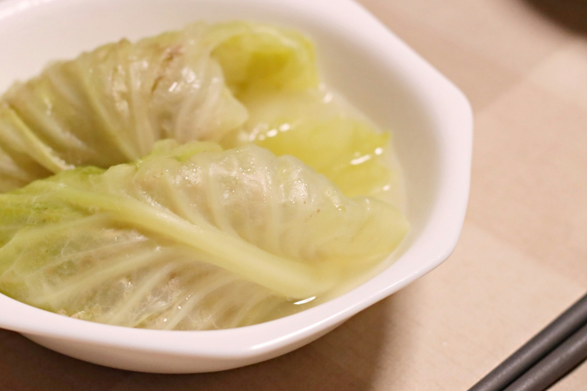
The camera is separated from the cabbage stem by 264 mm.
The camera is separated from the cabbage roll at x=177, y=238 by 264 mm.
The camera is separated from the surface at x=296, y=12 by 347 mm.
The camera is separated from the surface at x=286, y=219 by 271 mm.
The camera is separated from the surface at x=577, y=118 by 377 mm.
The camera is separated from the surface at x=237, y=274 by 268 mm.
The surface at x=286, y=219 and the cabbage roll at x=177, y=238 are 31 mm apart.
The estimated distance from the surface at x=577, y=118 to the cabbage stem at x=208, y=244 is 181 mm.
